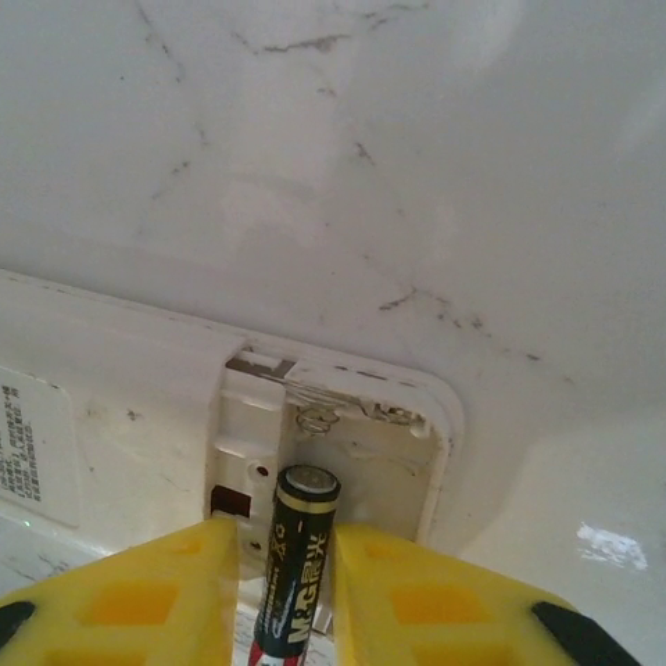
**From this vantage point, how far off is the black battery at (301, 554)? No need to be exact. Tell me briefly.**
It's roughly 9 cm from the lens.

